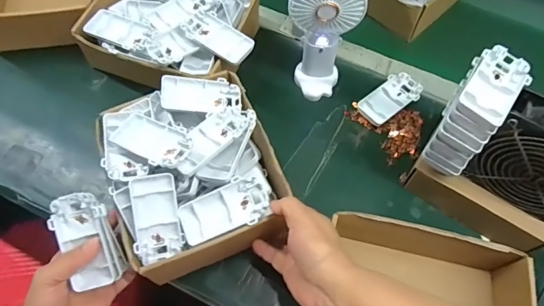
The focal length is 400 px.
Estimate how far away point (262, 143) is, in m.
0.413
